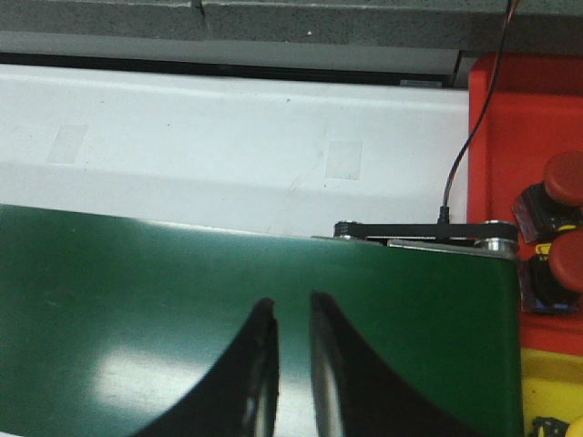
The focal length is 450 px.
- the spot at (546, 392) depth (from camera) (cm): 30
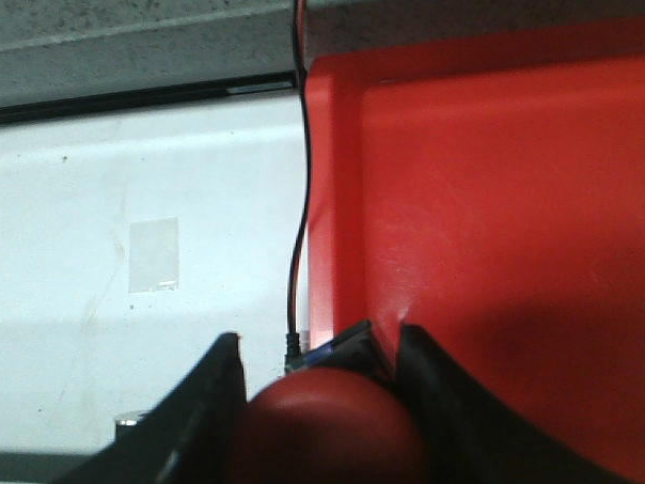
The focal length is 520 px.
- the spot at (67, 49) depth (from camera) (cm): 23
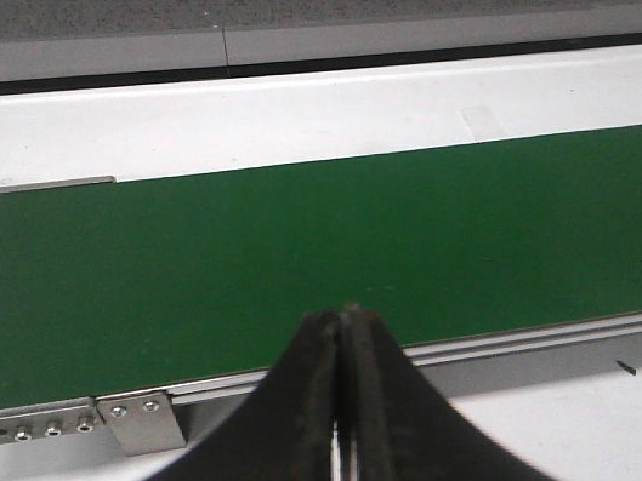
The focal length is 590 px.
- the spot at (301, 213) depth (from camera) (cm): 38
